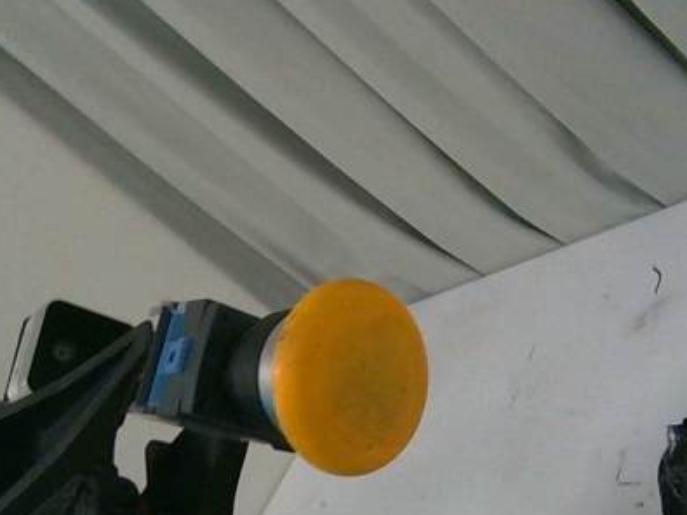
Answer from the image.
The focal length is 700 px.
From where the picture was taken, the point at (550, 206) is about 69.1 cm away.
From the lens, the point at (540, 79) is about 56.1 cm away.
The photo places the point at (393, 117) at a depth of 67.1 cm.
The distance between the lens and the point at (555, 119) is 59.8 cm.
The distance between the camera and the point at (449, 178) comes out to 71.0 cm.
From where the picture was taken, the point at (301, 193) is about 83.8 cm away.
